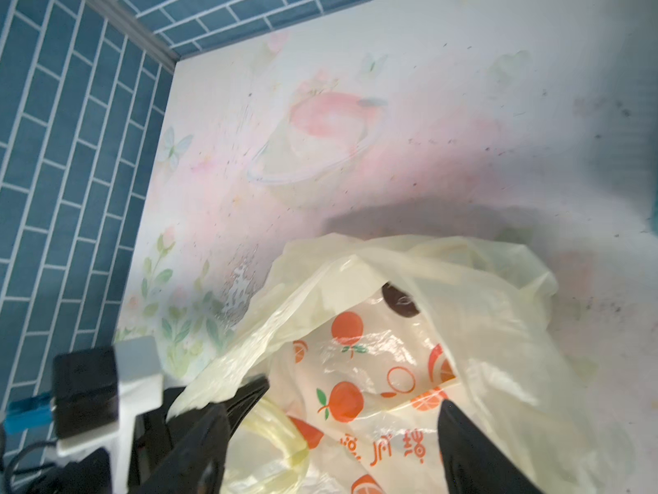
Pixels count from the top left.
**Depth of the point at (110, 290) from the viewer?**
65.6 centimeters

**Estimate the distance from the camera to the point at (473, 63).**
39.1 centimeters

**What's the 3D distance the point at (365, 80) to the point at (567, 219)?**
33.7 centimeters

**The point at (601, 297): less than 20 centimeters from camera?**
No

**Please compare the point at (123, 335) and the point at (553, 310) and say which is nearer to the camera.**
The point at (553, 310)

**What's the camera depth reading for the point at (567, 219)?**
31.2 centimeters

